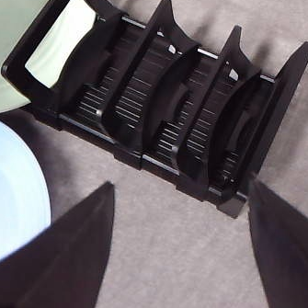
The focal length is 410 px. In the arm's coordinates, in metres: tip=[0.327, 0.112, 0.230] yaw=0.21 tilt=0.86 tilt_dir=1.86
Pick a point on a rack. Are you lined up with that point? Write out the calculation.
Rack: at (163, 101)
Going straight down, the gripper lands at: (201, 266)
Offset right in the picture ≈ -0.027 m
Offset up in the picture ≈ 0.118 m
Picture right, in the arm's axes = (cos(yaw), sin(yaw)) = (cos(0.21), sin(0.21)) = (0.978, 0.208)
Picture up, in the arm's axes = (-sin(yaw), cos(yaw)) = (-0.208, 0.978)
Move = offset right × picture right + offset up × picture up = -0.027 × (0.978, 0.208) + 0.118 × (-0.208, 0.978) = (-0.051, 0.110) m
Goal = tip + move = (0.327, 0.112) + (-0.051, 0.110) = (0.276, 0.222) m
Length of the move = √((-0.051)² + 0.110²) = 0.121 m
Lined up (within 0.02 m)? 0.121 ≥ 0.02, so no
